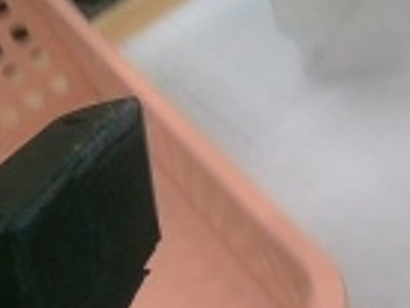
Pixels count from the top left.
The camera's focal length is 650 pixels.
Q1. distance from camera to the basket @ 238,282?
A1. 24.8 cm.

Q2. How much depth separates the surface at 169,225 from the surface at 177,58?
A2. 10.4 cm.

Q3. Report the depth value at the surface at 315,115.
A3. 30.1 cm.

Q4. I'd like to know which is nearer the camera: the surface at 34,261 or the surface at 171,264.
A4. The surface at 34,261.

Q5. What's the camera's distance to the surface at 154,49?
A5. 41.2 cm.

